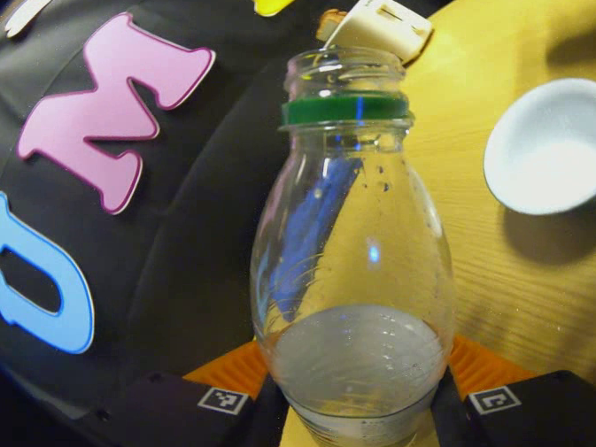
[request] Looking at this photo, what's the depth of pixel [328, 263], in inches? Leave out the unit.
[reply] 2.8
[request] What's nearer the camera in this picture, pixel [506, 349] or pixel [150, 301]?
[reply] pixel [506, 349]
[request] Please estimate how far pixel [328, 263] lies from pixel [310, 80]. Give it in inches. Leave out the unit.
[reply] 2.2
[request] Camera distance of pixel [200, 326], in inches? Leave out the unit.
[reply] 20.7
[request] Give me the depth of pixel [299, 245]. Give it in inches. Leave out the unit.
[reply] 2.8
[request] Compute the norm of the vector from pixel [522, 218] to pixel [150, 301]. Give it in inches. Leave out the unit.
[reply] 22.8
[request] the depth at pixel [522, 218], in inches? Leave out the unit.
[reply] 5.6
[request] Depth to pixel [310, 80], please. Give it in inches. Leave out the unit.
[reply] 2.8
